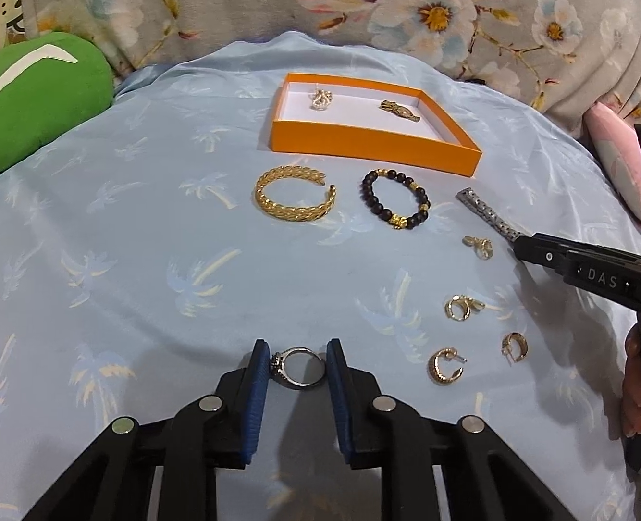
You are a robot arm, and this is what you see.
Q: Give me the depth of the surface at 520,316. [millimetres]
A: Maybe 157mm.
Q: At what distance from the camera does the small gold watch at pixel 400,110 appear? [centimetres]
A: It's about 35.8cm away.
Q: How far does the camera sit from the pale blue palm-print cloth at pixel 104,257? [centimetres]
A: The camera is 15.1cm from the pale blue palm-print cloth at pixel 104,257.
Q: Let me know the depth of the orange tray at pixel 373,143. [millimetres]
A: It's roughly 249mm from the lens.
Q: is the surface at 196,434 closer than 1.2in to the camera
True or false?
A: False
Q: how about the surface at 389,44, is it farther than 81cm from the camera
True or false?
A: False
